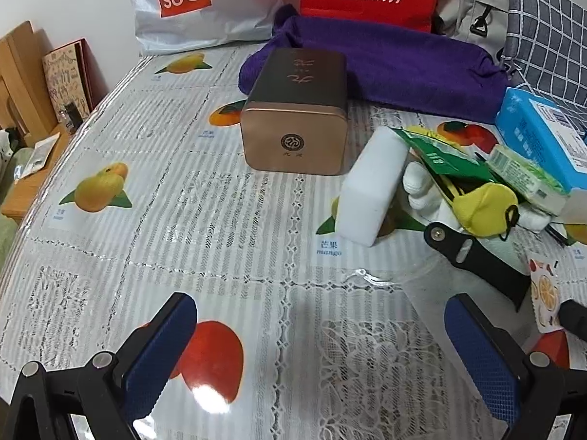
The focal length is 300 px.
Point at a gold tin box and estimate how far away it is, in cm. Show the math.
Pixel: (295, 116)
Opposite edges: (240, 111), (347, 111)
Apparent size = 347 - 240 = 107 px
True size ≈ 7.8 cm
Depth = focal length * true size / apparent size = 300 * 7.8 / 107 = 21.9 cm
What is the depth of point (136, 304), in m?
0.170
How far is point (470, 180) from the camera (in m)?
0.191
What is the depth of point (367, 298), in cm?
18.7
